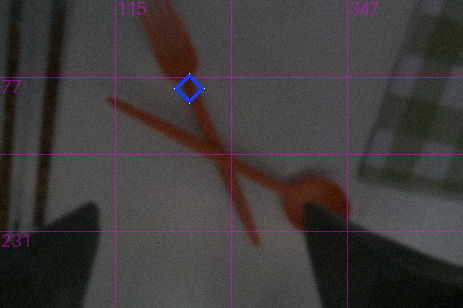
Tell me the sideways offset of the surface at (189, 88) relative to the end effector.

0.3 in to the left

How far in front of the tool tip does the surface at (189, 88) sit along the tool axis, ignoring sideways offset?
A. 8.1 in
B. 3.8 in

B. 3.8 in

